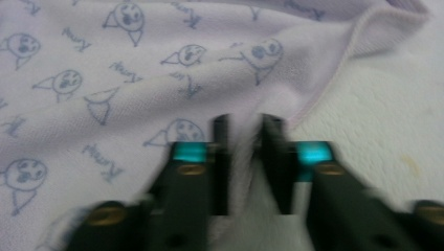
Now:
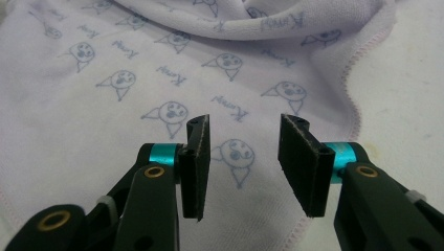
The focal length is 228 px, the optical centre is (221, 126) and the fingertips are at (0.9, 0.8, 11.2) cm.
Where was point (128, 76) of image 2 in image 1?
[73, 78]
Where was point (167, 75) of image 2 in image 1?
[119, 74]
